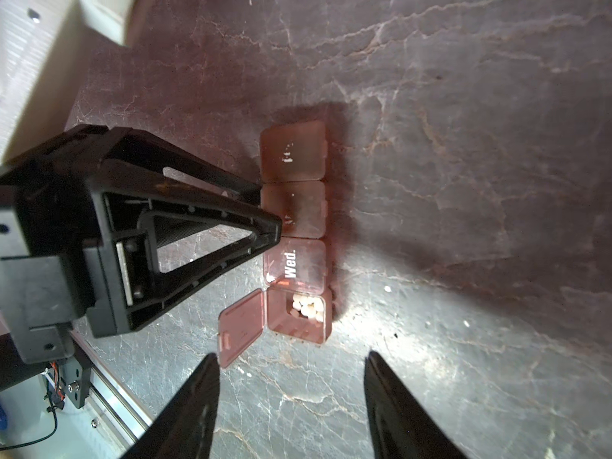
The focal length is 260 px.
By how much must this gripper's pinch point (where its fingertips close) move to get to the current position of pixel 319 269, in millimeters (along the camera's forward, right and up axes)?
(45, 15, 28)

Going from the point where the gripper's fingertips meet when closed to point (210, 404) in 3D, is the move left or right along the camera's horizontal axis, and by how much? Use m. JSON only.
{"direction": "left", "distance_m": 0.024}

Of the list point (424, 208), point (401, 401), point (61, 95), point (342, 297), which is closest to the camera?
point (401, 401)

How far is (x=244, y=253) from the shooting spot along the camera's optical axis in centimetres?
13.0

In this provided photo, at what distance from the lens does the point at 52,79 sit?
84mm

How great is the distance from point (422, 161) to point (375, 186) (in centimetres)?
2.5

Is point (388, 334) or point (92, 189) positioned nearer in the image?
point (92, 189)

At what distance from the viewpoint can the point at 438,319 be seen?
0.14m

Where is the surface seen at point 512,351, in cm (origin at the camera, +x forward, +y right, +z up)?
(12.8, 9.5, -5.3)

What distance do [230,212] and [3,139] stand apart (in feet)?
0.26

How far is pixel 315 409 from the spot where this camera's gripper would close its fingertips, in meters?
0.11

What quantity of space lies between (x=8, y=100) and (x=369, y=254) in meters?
0.16

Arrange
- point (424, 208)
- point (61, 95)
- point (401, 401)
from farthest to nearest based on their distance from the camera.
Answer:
point (424, 208) > point (61, 95) > point (401, 401)

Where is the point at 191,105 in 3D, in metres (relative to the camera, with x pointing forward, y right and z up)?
(0.193, -0.090, 0.090)

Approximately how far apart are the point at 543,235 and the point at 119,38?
18.2 centimetres

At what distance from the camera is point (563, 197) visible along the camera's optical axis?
11.4 centimetres

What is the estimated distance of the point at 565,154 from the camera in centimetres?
11.2

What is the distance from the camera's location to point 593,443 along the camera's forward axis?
0.394ft

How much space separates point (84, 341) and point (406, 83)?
43.1 cm

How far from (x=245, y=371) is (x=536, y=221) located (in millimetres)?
199

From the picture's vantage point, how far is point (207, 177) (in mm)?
151

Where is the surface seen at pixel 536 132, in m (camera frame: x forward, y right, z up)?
(0.115, 0.096, 0.038)

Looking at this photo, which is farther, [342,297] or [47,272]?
[342,297]

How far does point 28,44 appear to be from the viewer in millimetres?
73

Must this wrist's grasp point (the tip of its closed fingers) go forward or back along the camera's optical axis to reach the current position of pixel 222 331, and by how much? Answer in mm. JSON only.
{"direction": "forward", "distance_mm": 31}

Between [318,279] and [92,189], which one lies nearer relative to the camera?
[92,189]

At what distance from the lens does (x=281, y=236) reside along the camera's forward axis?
0.475 ft
